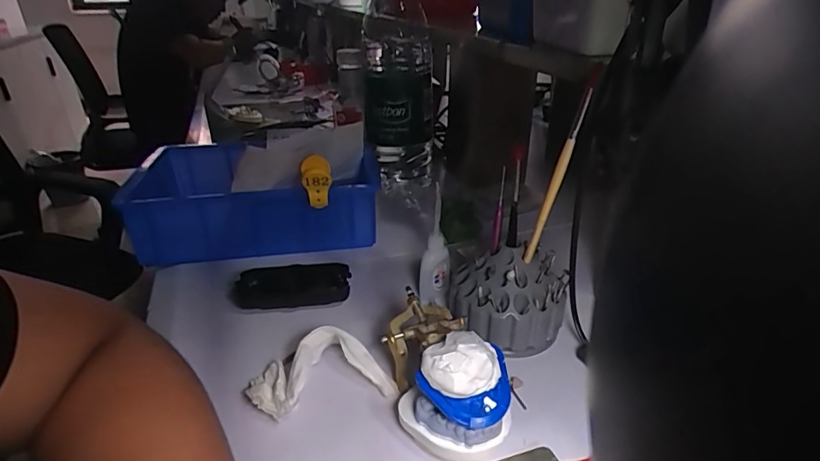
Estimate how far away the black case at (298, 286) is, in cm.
49.8
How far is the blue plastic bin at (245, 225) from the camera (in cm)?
62.4
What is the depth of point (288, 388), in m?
0.361
